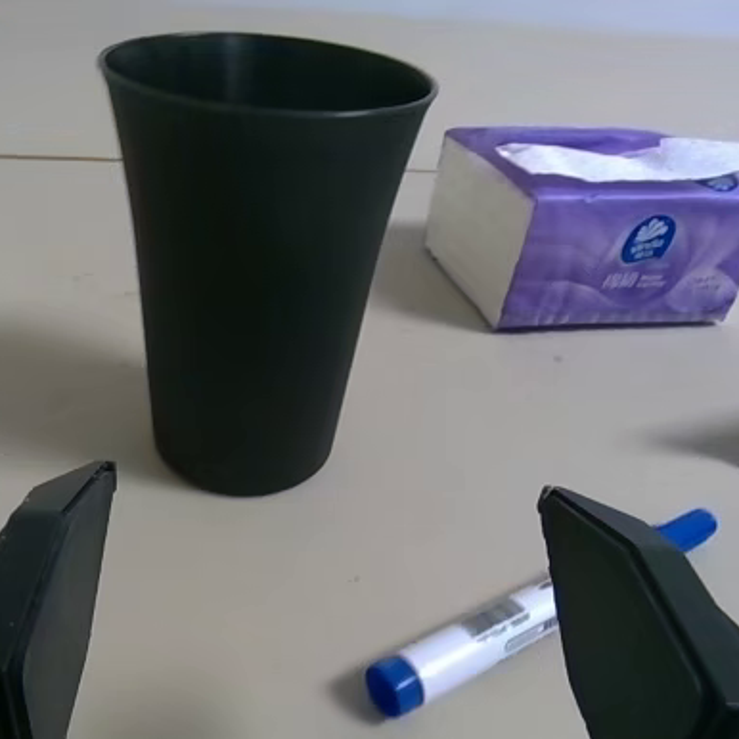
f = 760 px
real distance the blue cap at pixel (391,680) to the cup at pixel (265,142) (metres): 0.12
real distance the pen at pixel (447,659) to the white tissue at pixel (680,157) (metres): 0.26
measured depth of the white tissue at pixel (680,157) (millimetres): 315
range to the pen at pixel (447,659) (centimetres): 18
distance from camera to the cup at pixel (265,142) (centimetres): 16
